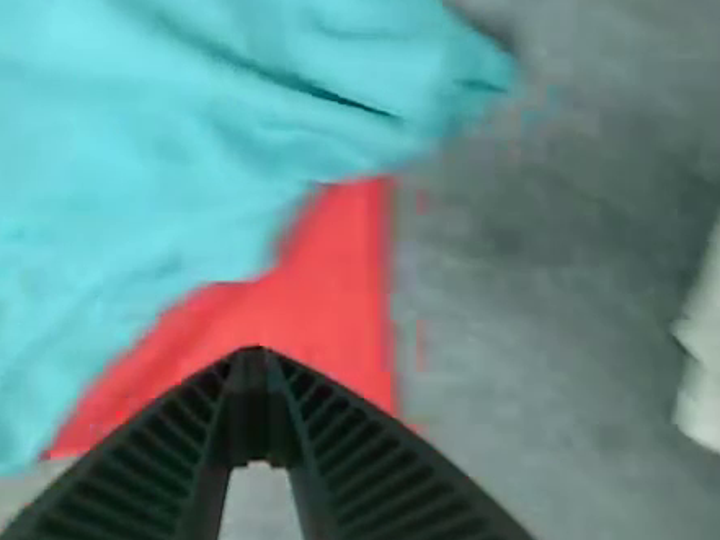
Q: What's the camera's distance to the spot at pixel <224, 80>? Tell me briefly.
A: About 20.2 cm from the camera.
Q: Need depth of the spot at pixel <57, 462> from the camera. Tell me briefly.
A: Maybe 23.1 cm.
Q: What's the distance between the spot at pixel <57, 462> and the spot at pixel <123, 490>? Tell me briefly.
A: Somewhere around 15.6 cm.
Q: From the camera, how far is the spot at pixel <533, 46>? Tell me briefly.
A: About 21.9 cm from the camera.
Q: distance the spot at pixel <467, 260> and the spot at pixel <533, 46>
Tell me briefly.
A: Around 6.6 cm.
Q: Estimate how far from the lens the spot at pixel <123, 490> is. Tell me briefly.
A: I'd say 9.3 cm.
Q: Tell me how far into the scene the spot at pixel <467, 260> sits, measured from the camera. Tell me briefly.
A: Looks like 22.2 cm.
